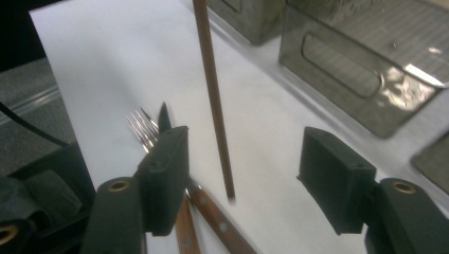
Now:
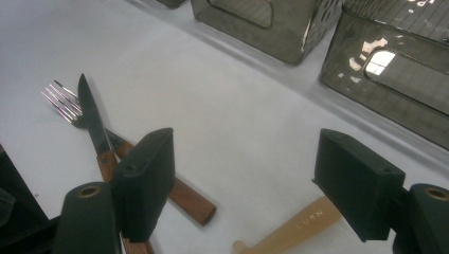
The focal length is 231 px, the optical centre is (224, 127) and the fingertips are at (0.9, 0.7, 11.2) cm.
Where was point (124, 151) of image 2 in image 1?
[199, 201]
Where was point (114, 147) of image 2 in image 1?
[190, 196]
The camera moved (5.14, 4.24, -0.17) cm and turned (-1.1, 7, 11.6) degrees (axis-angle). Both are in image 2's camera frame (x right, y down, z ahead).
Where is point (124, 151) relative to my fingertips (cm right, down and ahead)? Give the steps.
Match in image 1: (199, 201)
Lens distortion: small
With the camera's turn undone = (199, 201) rotated by (1.1, -7, -11.6) degrees = (186, 204)
Disparity in x = 186 − 124 = 62 px
Pixels from centre = 186 − 224 = -38 px
Depth = (focal length × move right − pixels from centre × move ahead) ÷ disparity = (231 × 5.14 − (-38) × (-0.17)) ÷ 62 = (1187.34 − 6.46) ÷ 62 = 1180.88 ÷ 62 = 19.0 cm
Right of the camera = (x − centre x) × depth ÷ focal length = (124 − 224) × 19.0 ÷ 231 = -8.2 cm
Down from the camera = (y − centre y) × depth ÷ focal length = (151 − 127) × 19.0 ÷ 231 = 2.0 cm
Offset = (right, down, depth) − fingertips = (-8.2, 2.0, 19.0) − (0.9, 0.7, 11.2) = (-9.1, 1.3, 7.8) cm
Between the fingers? no
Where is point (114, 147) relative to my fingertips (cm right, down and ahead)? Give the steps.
Match in image 1: (190, 196)
Lens distortion: small
With the camera's turn undone = (190, 196) rotated by (1.1, -7, -11.6) degrees = (176, 201)
Disparity in x = 176 − 114 = 62 px
Pixels from centre = 176 − 224 = -48 px
Depth = (focal length × move right − pixels from centre × move ahead) ÷ disparity = (231 × 5.14 − (-48) × (-0.17)) ÷ 62 = (1187.34 − 8.16) ÷ 62 = 1179.18 ÷ 62 = 19.0 cm
Right of the camera = (x − centre x) × depth ÷ focal length = (114 − 224) × 19.0 ÷ 231 = -9.0 cm
Down from the camera = (y − centre y) × depth ÷ focal length = (147 − 127) × 19.0 ÷ 231 = 1.6 cm
Offset = (right, down, depth) − fingertips = (-9.0, 1.6, 19.0) − (0.9, 0.7, 11.2) = (-9.9, 0.9, 7.8) cm
Between the fingers? no
